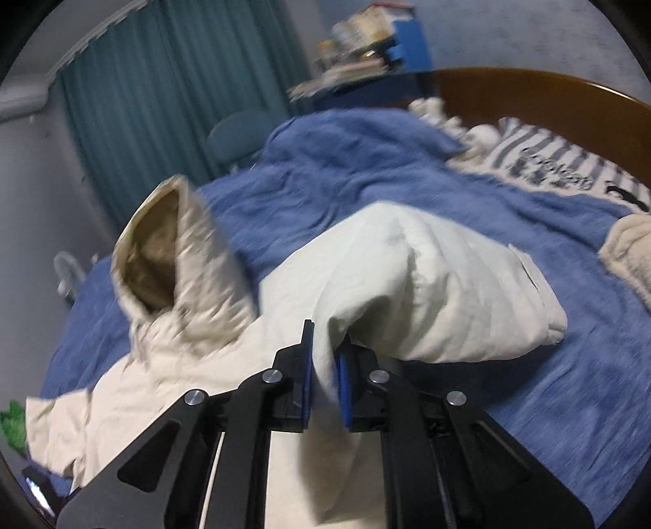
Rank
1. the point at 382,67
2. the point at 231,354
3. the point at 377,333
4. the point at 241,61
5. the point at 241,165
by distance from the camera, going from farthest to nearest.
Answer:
the point at 241,61, the point at 241,165, the point at 382,67, the point at 231,354, the point at 377,333

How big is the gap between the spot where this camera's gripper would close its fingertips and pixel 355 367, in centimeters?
4.7

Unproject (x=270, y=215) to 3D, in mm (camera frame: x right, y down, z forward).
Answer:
(-144, -130, 624)

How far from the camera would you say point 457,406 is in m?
0.060

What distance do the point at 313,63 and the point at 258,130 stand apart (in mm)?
1186

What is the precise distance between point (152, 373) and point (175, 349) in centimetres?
6.2

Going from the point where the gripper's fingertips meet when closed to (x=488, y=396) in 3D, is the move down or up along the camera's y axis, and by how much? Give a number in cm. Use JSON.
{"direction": "down", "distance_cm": 8.8}

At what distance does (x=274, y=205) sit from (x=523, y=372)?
2.098 ft

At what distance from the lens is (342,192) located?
0.567 meters

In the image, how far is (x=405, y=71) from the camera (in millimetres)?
895

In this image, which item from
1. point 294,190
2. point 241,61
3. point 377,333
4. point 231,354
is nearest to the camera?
point 377,333

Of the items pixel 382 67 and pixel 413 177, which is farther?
pixel 382 67

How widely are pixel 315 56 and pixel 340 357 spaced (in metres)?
2.442

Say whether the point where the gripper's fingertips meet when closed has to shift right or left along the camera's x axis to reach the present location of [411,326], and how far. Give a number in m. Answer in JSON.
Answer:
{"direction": "right", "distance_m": 0.039}

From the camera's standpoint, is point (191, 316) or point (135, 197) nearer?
point (191, 316)

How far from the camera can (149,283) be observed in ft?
1.274

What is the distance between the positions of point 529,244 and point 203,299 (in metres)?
0.492

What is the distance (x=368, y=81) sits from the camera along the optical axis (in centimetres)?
94.5

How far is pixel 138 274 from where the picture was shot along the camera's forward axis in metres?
0.374

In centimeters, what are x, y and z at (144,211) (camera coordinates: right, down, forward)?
(-32.5, -9.7, 35.2)

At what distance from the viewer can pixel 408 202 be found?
0.427 meters

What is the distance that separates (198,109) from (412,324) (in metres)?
2.276

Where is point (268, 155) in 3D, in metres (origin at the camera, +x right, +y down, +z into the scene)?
(-0.197, -0.374, 0.776)

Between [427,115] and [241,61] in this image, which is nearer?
[427,115]

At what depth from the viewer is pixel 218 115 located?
5.481ft

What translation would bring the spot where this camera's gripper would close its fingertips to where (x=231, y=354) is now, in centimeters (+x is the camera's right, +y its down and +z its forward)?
(-12.5, 7.9, 16.7)

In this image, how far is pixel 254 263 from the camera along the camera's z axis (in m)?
0.477
